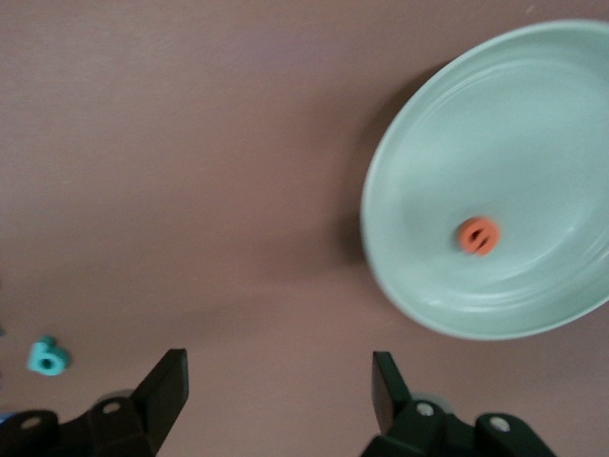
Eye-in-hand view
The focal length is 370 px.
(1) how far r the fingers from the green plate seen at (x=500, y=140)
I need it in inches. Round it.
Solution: 7
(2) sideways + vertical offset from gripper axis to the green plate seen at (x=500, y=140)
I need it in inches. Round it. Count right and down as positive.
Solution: [5, -4]
